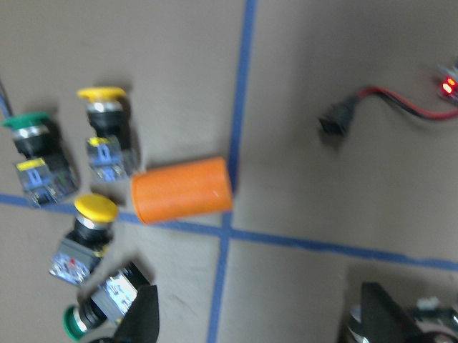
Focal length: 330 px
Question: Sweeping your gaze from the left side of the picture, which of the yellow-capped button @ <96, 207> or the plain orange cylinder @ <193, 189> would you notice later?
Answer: The plain orange cylinder

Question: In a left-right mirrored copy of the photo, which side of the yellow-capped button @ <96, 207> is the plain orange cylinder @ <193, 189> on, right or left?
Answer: Left

